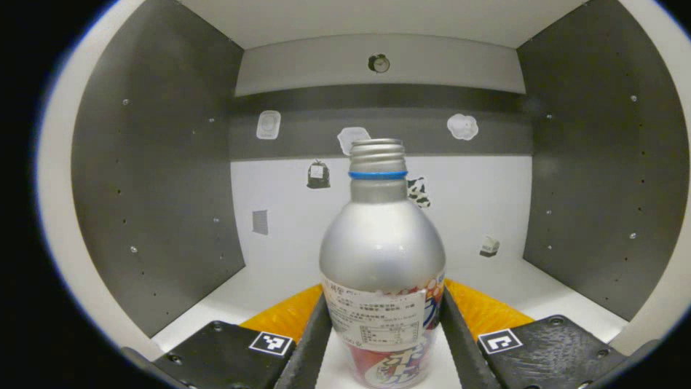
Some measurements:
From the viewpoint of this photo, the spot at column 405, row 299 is 8 centimetres away.
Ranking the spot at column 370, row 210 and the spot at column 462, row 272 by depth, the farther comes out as the spot at column 462, row 272.
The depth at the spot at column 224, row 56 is 26 centimetres.
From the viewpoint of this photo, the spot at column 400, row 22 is 24 centimetres away.
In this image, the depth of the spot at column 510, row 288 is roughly 23 centimetres.
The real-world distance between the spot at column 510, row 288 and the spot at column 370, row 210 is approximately 28 centimetres.
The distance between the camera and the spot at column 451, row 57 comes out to 27 centimetres.
